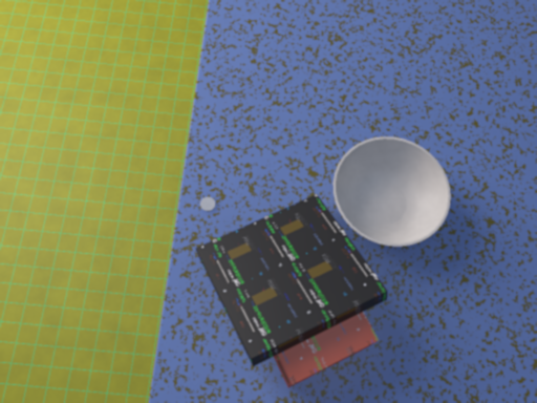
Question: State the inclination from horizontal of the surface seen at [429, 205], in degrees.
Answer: 50

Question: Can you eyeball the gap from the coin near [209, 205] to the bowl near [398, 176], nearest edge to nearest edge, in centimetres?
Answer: 16

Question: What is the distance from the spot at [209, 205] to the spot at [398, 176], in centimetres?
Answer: 26

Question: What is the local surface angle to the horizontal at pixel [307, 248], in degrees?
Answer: 21

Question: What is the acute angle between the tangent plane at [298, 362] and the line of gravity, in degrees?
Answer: 90

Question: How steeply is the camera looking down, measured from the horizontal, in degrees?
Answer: 69

